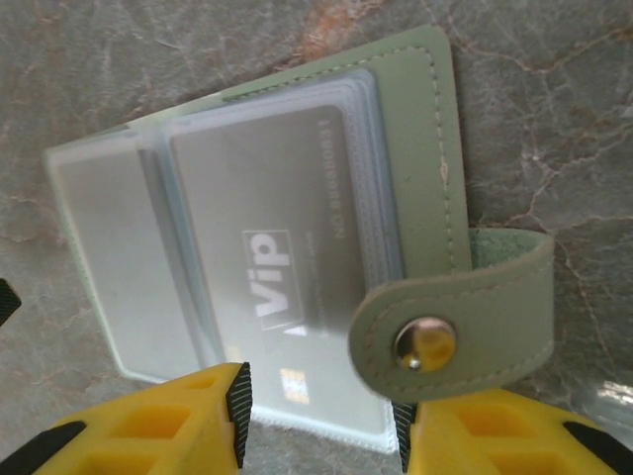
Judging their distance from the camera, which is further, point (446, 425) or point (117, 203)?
point (117, 203)

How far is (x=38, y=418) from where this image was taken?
0.273 m

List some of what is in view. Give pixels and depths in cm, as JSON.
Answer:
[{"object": "VIP card", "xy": [267, 257], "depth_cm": 10.3}, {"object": "snap strap", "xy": [455, 332], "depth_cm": 5.7}]

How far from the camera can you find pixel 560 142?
0.072 m

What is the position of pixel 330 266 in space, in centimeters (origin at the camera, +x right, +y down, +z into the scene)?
(0.3, 0.8, 9.5)

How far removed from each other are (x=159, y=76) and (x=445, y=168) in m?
0.089

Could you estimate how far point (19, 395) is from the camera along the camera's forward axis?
279mm

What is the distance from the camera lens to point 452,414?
0.067 metres

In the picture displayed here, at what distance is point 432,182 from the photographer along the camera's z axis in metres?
0.084

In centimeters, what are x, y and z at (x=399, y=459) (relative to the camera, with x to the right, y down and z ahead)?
(2.4, 6.8, 11.5)

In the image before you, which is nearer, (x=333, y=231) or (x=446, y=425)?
(x=446, y=425)

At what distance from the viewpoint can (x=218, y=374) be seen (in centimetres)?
8.2

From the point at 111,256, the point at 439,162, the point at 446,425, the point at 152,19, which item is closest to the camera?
the point at 446,425

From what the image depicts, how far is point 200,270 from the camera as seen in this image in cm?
11.8

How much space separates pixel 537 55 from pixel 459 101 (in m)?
0.015

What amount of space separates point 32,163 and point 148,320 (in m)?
0.095

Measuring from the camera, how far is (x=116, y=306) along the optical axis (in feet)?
0.489
